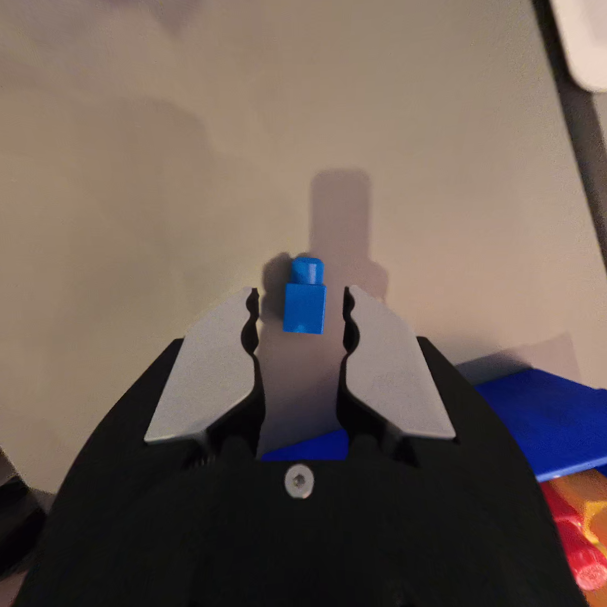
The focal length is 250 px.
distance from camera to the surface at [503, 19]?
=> 18.9 cm
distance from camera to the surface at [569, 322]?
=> 22.2 cm
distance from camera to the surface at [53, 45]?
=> 19.9 cm
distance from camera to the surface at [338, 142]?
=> 20.5 cm
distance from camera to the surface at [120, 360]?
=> 23.7 cm
